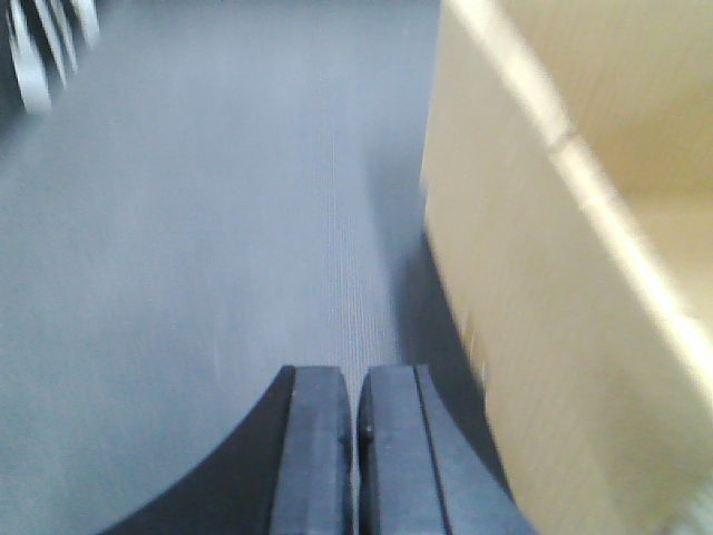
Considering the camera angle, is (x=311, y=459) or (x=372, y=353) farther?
(x=372, y=353)

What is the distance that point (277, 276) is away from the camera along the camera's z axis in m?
0.429

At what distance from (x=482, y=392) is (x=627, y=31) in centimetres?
26.3

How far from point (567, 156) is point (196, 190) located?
1.189 ft

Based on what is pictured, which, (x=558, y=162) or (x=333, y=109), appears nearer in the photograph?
(x=558, y=162)

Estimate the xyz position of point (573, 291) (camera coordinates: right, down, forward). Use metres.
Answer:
(0.086, 0.018, 0.208)

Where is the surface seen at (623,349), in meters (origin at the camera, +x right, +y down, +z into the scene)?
(0.090, 0.034, 0.179)

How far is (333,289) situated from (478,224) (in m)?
0.143

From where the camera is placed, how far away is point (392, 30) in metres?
0.728

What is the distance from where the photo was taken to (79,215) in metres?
0.470

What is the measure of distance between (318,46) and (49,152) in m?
0.339

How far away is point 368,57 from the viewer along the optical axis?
0.681 m

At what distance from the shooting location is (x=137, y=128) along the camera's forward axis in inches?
22.22

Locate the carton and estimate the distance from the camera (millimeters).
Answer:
(557, 280), 220 millimeters

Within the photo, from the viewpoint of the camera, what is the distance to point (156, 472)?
321 millimetres

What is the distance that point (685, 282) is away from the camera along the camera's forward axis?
0.429 meters

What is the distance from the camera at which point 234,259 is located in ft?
1.444

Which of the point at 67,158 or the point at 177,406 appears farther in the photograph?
the point at 67,158
